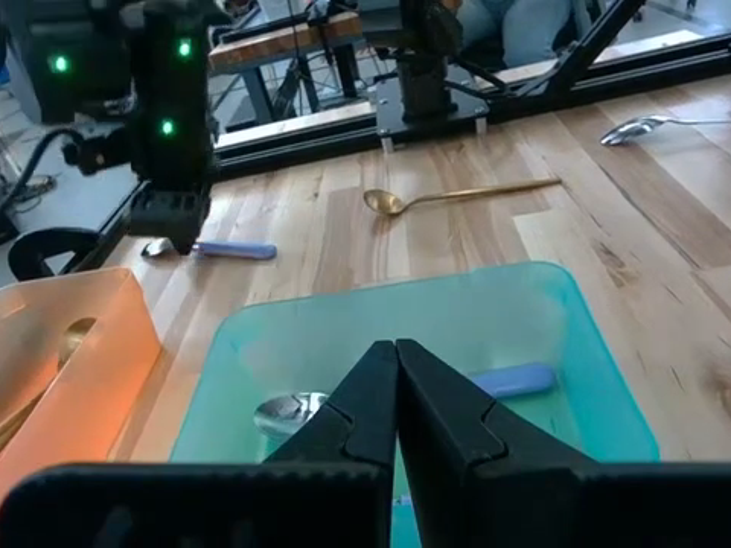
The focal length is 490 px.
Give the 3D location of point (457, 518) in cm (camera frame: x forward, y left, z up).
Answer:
(6.5, -1.2, -3.2)

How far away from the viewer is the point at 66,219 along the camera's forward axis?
2992mm

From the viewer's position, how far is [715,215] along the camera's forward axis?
351mm

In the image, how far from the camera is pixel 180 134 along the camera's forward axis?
361mm

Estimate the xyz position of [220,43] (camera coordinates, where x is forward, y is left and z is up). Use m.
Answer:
(1.539, 0.457, 0.725)

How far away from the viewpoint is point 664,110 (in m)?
0.496

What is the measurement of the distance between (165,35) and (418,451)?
34.2cm

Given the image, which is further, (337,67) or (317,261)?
(337,67)

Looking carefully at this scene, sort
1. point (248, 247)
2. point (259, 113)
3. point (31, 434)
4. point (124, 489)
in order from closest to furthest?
point (124, 489), point (31, 434), point (248, 247), point (259, 113)

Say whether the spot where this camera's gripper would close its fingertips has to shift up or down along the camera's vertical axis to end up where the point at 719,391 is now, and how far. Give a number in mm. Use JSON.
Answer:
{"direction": "down", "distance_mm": 38}

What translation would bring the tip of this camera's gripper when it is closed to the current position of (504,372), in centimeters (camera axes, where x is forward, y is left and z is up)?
(15.9, -6.8, -3.3)

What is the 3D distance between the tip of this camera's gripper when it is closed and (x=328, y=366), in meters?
0.190

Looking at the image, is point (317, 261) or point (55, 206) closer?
point (317, 261)

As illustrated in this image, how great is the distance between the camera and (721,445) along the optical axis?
8.73 inches

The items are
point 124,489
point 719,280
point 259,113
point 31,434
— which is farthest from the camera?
point 259,113

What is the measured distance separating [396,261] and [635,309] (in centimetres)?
17.0

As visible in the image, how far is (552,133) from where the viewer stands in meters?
0.510

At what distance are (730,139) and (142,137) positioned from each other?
479 mm

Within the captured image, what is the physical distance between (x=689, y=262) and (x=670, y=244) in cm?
2.2

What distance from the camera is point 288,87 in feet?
6.718

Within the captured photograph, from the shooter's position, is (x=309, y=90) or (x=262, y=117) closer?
(x=262, y=117)

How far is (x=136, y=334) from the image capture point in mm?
340

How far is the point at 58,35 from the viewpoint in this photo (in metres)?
0.290

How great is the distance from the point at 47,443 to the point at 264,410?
0.379 feet

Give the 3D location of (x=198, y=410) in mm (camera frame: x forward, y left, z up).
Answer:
(229, 78, -64)

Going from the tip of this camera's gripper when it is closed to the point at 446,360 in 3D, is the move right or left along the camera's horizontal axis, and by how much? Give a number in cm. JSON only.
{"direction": "right", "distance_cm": 4.1}

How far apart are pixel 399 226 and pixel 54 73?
10.72 inches
